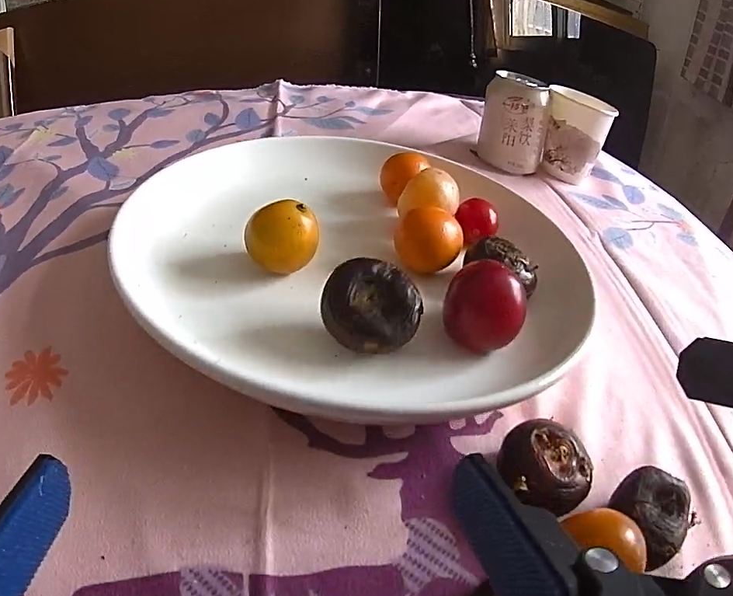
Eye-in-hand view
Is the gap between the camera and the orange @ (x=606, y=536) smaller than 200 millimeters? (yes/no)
Yes
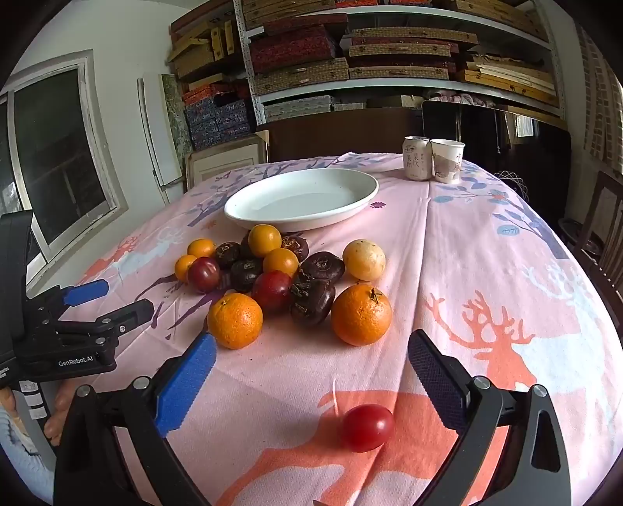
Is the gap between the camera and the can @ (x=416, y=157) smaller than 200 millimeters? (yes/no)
No
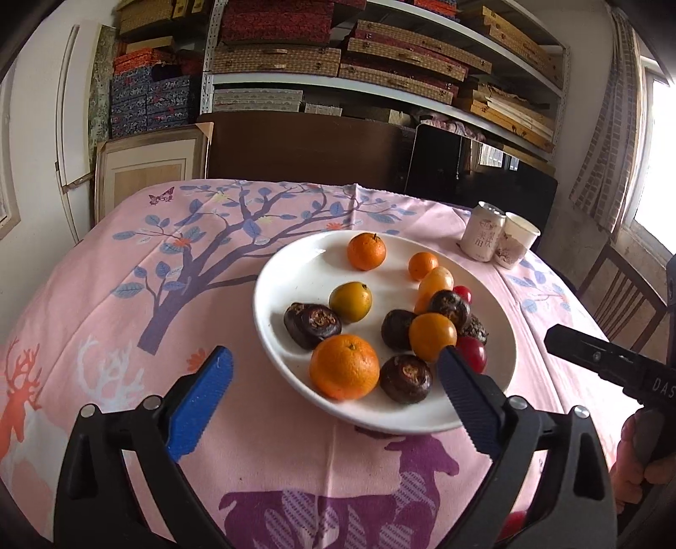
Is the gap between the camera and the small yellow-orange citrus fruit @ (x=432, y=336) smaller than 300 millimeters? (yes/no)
Yes
